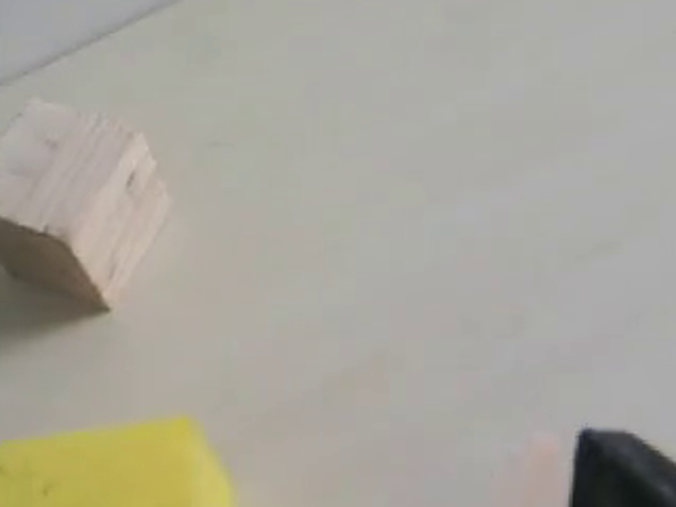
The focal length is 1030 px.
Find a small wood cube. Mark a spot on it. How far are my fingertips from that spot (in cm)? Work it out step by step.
Where the fingertips would meet: at (265, 500), depth ≈ 12.0 cm
Small wood cube: at (66, 198), depth ≈ 35.6 cm
Forward = object depth - fingertip depth = 35.6 - 12.0 = 23.6 cm
Right of the fingertips ≈ -6.5 cm
Down from the fingertips ≈ -4.1 cm
Total distance = sqrt(forward^2 + right^2 + down^2) = sqrt(23.6^2 + (-6.5)^2 + (-4.1)^2) = 24.8 cm
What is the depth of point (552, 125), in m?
0.40
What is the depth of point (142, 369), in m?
0.37
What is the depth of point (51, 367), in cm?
37.5
